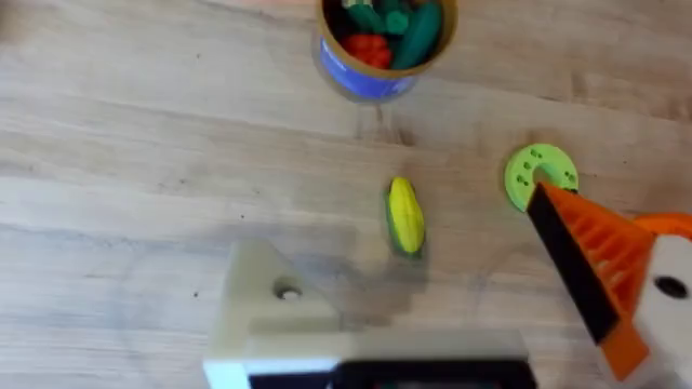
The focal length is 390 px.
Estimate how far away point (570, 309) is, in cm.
47.2
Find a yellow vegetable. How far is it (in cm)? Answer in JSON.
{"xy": [406, 214], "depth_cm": 42.2}
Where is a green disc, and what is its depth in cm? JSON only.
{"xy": [537, 171], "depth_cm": 48.4}
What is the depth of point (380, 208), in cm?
45.0
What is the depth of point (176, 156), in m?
0.42
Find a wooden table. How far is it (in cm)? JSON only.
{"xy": [131, 162], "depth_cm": 40.7}
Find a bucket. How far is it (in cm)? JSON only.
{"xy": [371, 71], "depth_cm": 39.7}
